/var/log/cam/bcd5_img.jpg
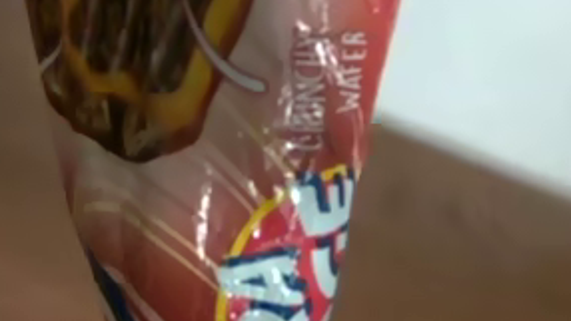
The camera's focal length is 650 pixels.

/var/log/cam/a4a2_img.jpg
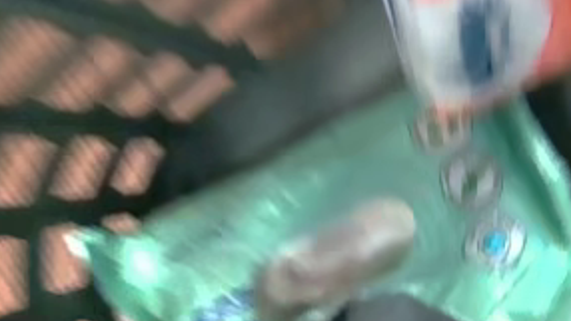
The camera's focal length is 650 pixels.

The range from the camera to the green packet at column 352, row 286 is 16.0 centimeters.
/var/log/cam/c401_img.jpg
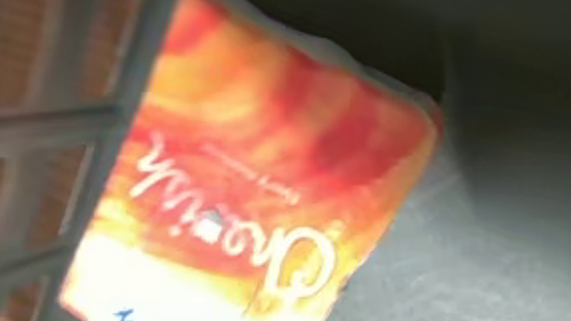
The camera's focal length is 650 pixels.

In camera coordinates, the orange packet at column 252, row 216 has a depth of 12.4 centimeters.
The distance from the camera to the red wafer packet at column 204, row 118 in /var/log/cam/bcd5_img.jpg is 5.6 centimeters.
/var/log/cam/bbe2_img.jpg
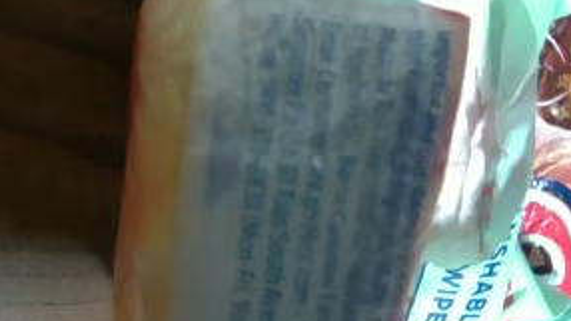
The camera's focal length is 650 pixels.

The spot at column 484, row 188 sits 10.2 centimeters from the camera.
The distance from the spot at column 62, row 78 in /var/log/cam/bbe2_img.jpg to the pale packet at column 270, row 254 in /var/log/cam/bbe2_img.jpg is 6.0 centimeters.
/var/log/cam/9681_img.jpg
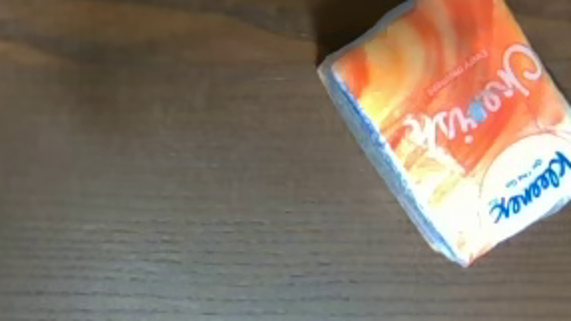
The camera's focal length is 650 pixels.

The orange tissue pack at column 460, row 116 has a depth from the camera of 18.6 centimeters.
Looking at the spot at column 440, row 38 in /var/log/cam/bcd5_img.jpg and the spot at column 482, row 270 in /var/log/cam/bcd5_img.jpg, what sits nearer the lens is the spot at column 440, row 38 in /var/log/cam/bcd5_img.jpg.
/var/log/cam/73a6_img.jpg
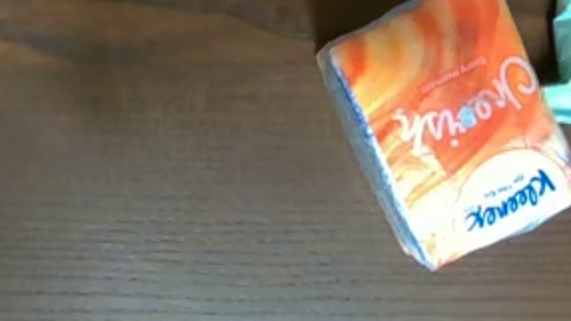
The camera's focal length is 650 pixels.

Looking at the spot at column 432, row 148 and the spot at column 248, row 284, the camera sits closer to the spot at column 432, row 148.
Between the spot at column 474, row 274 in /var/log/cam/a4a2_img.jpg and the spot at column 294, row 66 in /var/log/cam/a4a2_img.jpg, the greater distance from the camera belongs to the spot at column 294, row 66 in /var/log/cam/a4a2_img.jpg.
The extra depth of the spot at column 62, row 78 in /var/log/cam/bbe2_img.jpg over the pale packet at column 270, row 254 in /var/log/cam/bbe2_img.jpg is 4.6 centimeters.
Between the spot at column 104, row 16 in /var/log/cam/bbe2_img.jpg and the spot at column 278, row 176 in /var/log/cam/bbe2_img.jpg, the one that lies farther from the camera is the spot at column 104, row 16 in /var/log/cam/bbe2_img.jpg.
